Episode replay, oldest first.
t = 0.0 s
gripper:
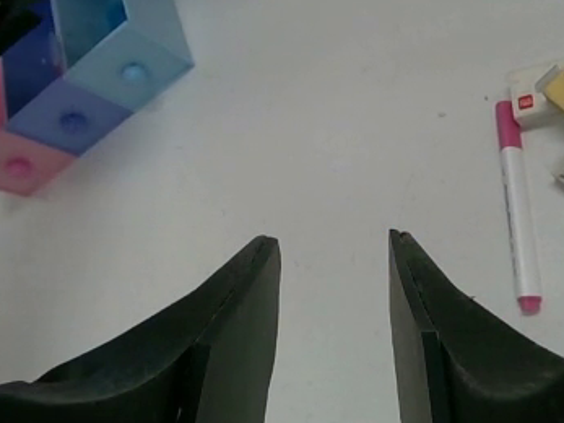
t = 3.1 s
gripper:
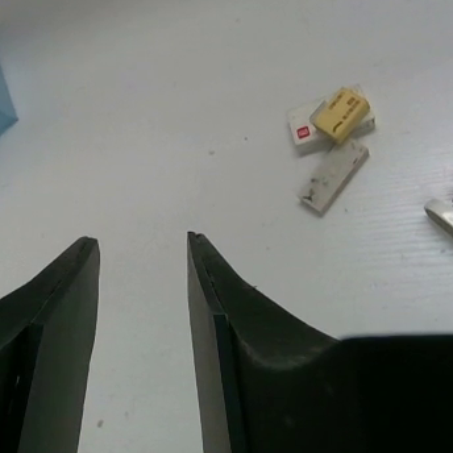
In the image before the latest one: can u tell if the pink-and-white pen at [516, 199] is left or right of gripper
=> Right.
